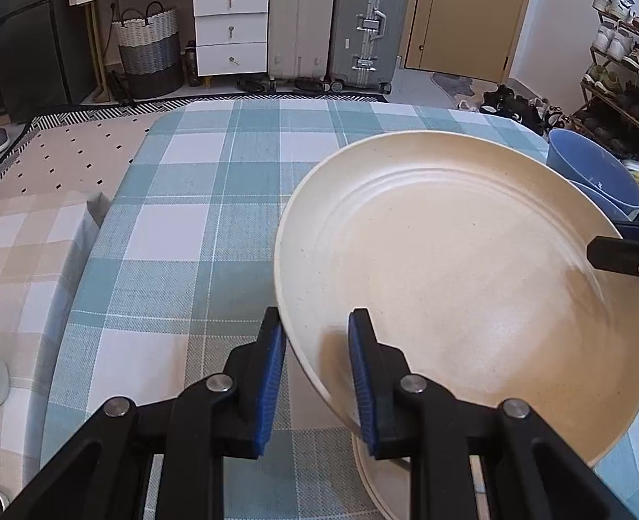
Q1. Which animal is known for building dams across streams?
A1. Beavers are known for building dams across streams.

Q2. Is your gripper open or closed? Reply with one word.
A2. Open

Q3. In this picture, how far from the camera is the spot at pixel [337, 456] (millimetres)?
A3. About 227 mm.

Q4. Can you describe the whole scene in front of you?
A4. A large cream plate is tilted up close to the black and blue gripper jaws, above a table covered with a teal and white checked cloth. Blue bowls sit at the right edge of the table. In the background are suitcases, a white drawer unit, a woven basket and a rack of shoes.

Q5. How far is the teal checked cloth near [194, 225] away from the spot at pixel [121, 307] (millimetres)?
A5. About 128 mm.

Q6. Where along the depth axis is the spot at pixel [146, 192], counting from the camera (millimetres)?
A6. About 397 mm.

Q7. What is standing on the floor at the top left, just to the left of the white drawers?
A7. A woven basket with handles

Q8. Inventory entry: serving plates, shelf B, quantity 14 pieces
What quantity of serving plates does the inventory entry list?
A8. The entry lists 14 pieces.

